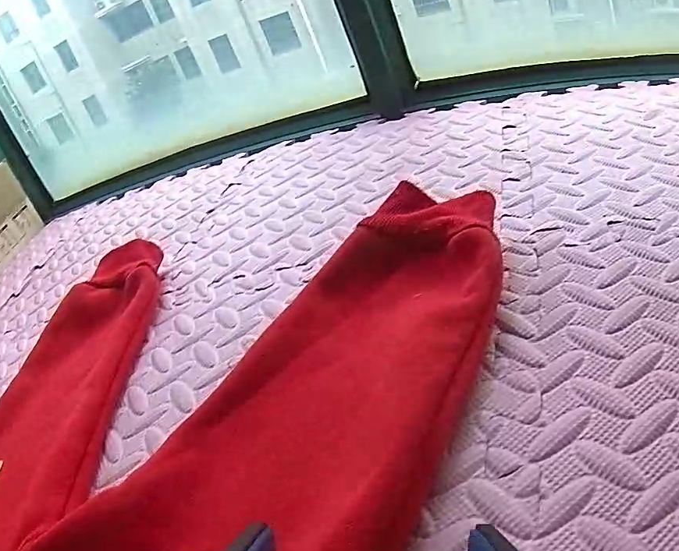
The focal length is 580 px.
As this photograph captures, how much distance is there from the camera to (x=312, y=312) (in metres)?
0.326

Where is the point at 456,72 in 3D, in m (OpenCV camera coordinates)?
(0.130, -0.239, 0.633)

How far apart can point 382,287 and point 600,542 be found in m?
0.194

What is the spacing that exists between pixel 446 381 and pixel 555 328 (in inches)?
2.76

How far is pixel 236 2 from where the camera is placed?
0.644m

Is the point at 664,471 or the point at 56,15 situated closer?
the point at 664,471

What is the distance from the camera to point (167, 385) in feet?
1.150

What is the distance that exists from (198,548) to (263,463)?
4.9 centimetres

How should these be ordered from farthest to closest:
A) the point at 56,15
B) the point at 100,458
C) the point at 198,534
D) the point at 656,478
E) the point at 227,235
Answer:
the point at 56,15 > the point at 227,235 > the point at 100,458 > the point at 198,534 > the point at 656,478

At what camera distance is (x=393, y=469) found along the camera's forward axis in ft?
0.688

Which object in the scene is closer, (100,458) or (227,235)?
(100,458)

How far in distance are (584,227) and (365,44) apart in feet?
1.202

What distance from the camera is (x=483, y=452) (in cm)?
22.6

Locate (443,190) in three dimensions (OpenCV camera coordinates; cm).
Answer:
(7.8, -6.6, 43.7)

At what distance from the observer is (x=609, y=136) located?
1.414ft

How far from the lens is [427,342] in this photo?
26.5 centimetres

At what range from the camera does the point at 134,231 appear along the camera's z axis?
61.5 cm

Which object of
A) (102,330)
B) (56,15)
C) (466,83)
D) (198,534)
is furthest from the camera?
(56,15)

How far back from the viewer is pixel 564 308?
0.283m

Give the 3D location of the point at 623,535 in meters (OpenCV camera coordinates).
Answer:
(0.100, 0.088, 0.171)

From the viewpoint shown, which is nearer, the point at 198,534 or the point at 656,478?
the point at 656,478

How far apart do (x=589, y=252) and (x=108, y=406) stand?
1.007ft

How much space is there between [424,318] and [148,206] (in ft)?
1.566
